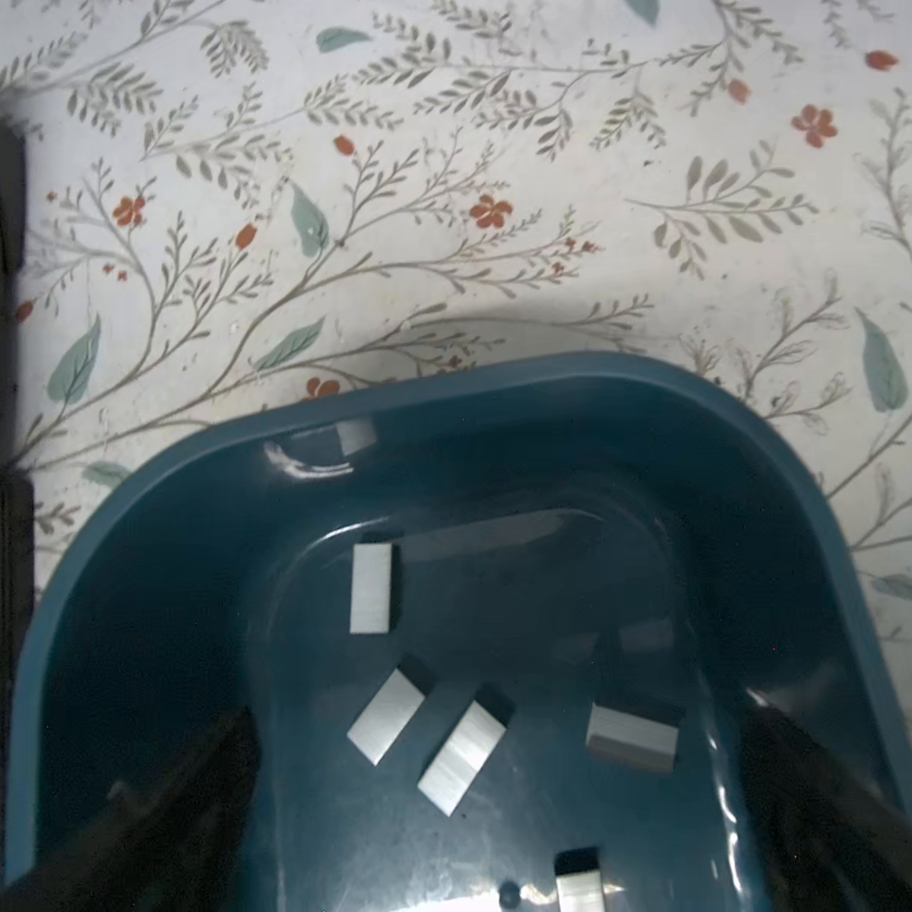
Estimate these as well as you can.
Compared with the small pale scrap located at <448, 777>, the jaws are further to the right in the image.
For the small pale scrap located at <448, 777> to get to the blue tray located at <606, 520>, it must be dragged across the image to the right.
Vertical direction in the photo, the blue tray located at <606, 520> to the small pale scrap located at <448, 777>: down.
